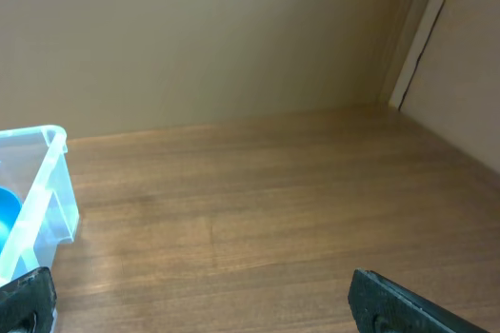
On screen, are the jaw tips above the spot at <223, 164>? no
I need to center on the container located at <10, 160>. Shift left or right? left
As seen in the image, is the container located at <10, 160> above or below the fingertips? above
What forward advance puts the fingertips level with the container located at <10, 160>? 12.2 in
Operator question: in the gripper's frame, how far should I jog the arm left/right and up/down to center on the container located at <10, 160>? 10.7 in left and 3.5 in down
